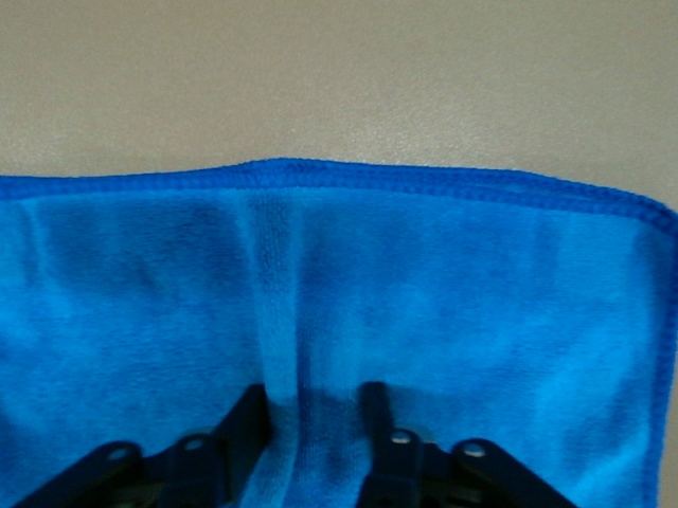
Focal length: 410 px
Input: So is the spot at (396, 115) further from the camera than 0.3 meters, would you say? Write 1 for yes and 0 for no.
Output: 0
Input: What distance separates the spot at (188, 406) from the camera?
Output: about 0.152 meters
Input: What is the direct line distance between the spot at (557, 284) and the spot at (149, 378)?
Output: about 0.155 meters
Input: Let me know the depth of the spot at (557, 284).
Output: about 0.152 meters
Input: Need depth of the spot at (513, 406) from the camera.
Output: about 0.157 meters
